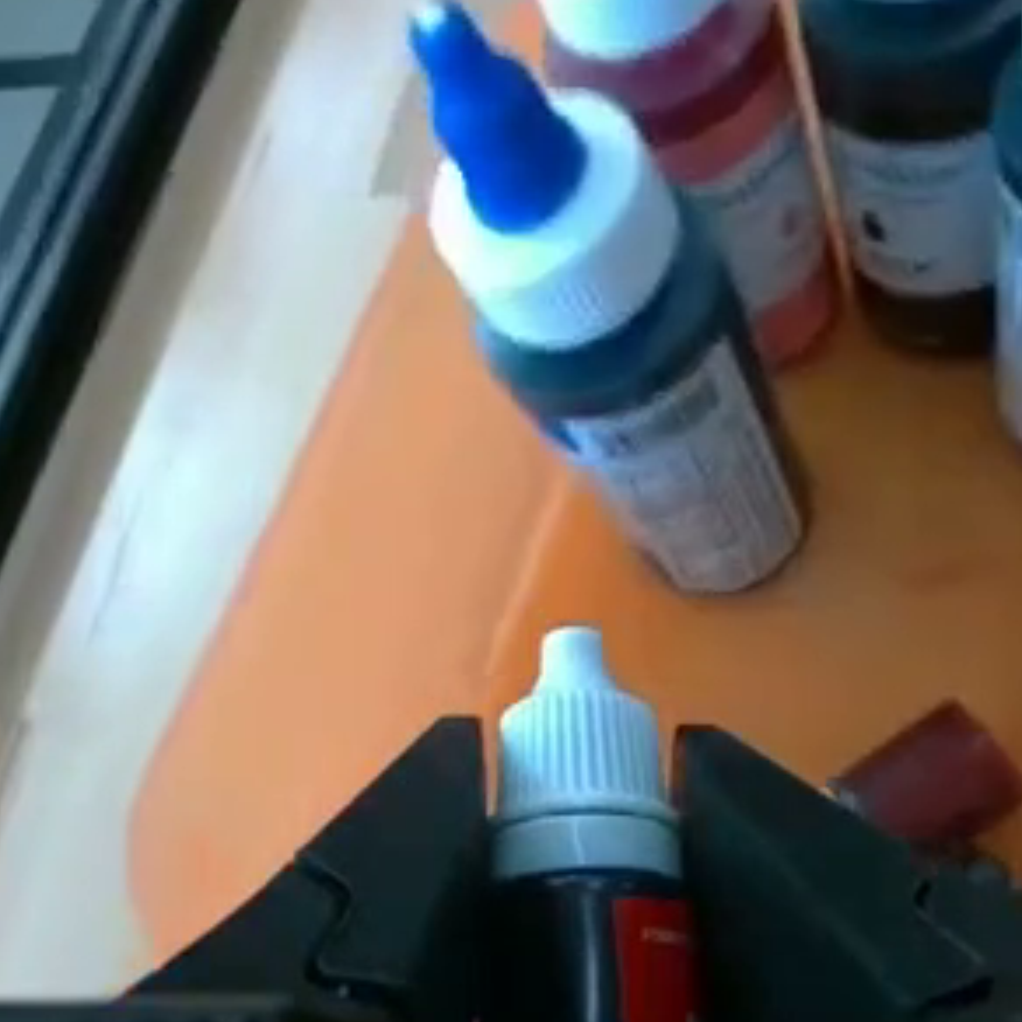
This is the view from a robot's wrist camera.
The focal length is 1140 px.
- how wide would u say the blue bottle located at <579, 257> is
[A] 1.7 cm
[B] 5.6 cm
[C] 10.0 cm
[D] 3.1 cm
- [D]
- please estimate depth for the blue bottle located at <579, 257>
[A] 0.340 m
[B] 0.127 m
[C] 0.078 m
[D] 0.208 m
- [B]
